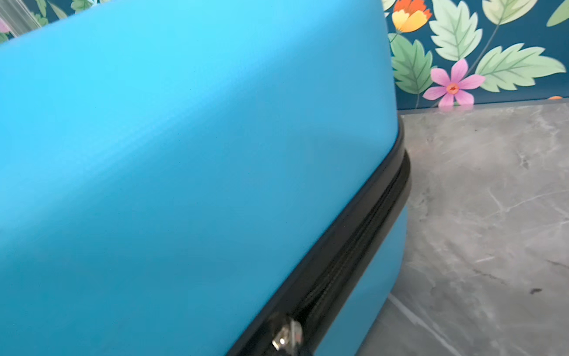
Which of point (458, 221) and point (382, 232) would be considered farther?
point (458, 221)

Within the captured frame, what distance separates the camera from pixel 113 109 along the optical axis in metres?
0.073

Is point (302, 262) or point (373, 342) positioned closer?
point (302, 262)

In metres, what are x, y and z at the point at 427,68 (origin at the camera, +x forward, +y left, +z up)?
(0.353, -0.170, 0.120)

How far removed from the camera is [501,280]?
19.8 cm

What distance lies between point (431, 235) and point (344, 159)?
0.164 m

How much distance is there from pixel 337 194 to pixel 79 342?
9.2cm

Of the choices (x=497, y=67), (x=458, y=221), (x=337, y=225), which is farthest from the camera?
(x=497, y=67)

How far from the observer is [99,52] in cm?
8.5

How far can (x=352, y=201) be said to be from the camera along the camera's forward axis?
0.411 feet

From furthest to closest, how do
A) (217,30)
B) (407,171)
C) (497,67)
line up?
(497,67)
(407,171)
(217,30)

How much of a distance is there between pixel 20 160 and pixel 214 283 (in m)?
0.054

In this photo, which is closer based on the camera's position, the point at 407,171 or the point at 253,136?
the point at 253,136

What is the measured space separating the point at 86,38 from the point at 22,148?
0.040 m

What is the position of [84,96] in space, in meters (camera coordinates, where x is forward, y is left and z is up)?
(0.074, 0.049, 0.019)

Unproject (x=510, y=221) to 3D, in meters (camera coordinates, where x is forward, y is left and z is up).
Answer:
(0.225, -0.176, -0.032)

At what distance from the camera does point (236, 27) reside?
91 mm

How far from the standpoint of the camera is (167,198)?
2.91 inches

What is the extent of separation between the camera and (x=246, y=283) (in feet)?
0.311

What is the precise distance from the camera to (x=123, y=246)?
0.226ft

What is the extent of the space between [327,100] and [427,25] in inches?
11.54

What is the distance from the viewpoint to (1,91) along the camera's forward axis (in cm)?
7.7

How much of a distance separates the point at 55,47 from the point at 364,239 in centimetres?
12.4
